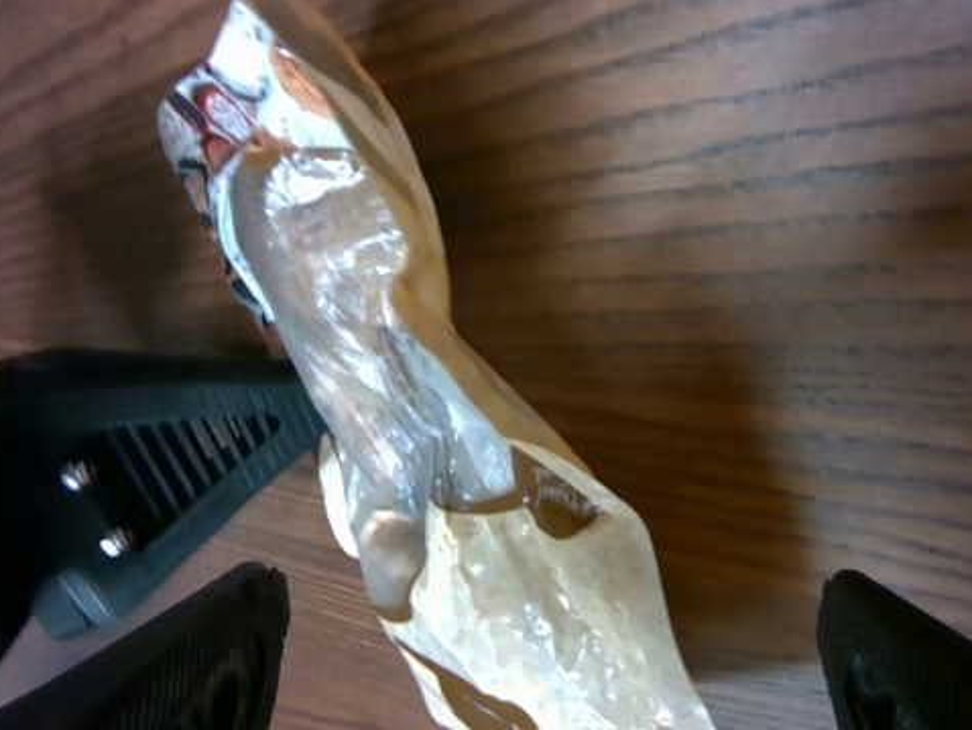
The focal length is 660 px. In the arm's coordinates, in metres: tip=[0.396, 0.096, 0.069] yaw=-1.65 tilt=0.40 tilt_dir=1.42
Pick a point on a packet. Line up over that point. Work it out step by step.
Packet: at (501, 548)
Spot straight below the gripper: (689, 392)
Gap right in the image ≈ -0.026 m
Gap up in the image ≈ -0.019 m
Image right, in the arm's axes = (cos(yaw), sin(yaw)) = (cos(-1.65), sin(-1.65)) = (-0.079, -0.997)
Image up, in the arm's axes = (-sin(yaw), cos(yaw)) = (0.997, -0.079)
Move = gap right × image right + gap up × image up = -0.026 × (-0.079, -0.997) + (-0.019) × (0.997, -0.079) = (-0.017, 0.027) m
Target = tip + move = (0.396, 0.096) + (-0.017, 0.027) = (0.379, 0.123) m
Length of the move = √((-0.017)² + 0.027²) = 0.032 m
Lined up already (within 0.02 m)? 0.032 ≥ 0.02, so no
